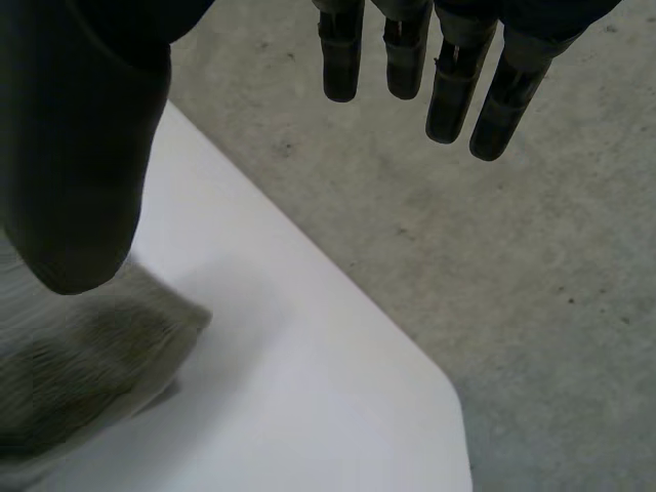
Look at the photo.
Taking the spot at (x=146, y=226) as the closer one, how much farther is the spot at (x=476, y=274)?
roughly 215 mm

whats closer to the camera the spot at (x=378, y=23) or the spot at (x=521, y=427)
the spot at (x=378, y=23)

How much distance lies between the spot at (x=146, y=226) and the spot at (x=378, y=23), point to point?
roughly 375 mm

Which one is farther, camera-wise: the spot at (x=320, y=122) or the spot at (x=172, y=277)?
the spot at (x=320, y=122)

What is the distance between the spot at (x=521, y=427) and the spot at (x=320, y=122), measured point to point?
roughly 560 mm

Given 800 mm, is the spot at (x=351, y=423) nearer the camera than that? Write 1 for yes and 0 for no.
1

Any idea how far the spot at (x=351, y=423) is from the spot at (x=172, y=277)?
roughly 206 mm

